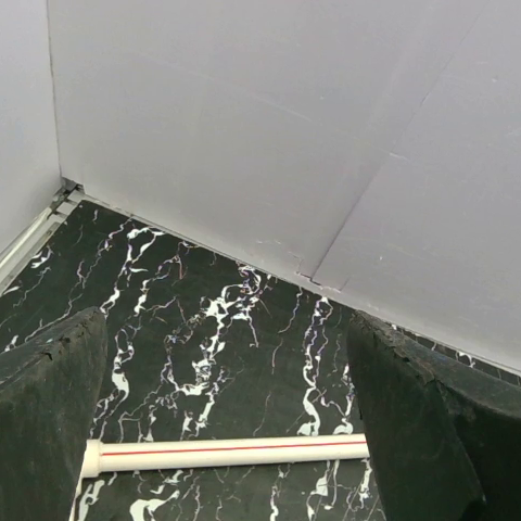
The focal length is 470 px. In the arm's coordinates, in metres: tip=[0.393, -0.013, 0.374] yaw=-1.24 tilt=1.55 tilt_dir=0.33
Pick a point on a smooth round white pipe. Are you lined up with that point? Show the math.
Smooth round white pipe: at (255, 450)
Where the gripper would land, going straight down: below the image
Gap right in the image ≈ 0.104 m
Gap up in the image ≈ 0.071 m
Image right, in the arm's axes = (cos(yaw), sin(yaw)) = (cos(-1.24), sin(-1.24)) = (0.325, -0.946)
Image up, in the arm's axes = (-sin(yaw), cos(yaw)) = (0.946, 0.325)
Move = gap right × image right + gap up × image up = 0.104 × (0.325, -0.946) + 0.071 × (0.946, 0.325) = (0.101, -0.075) m
New position = tip + move = (0.393, -0.013) + (0.101, -0.075) = (0.494, -0.088) m
Length of the move = √(0.101² + (-0.075)²) = 0.126 m
Lined up (within 0.02 m)? 0.126 ≥ 0.02, so no
